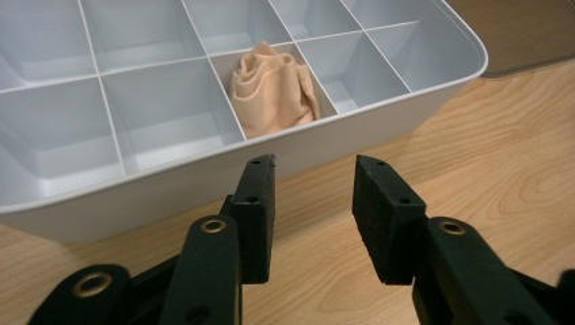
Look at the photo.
The estimated depth of the cloth at pixel [274, 92] from the camera is 0.19 metres.
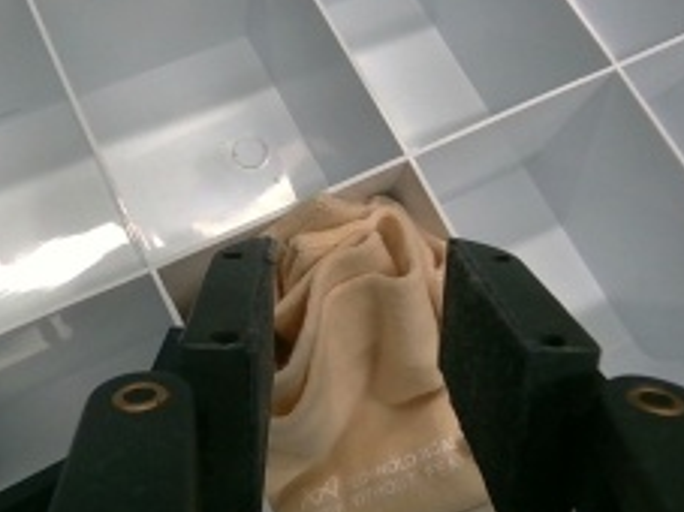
The estimated depth of the beige cloth at pixel [369, 377] from the camera is 0.15 metres.
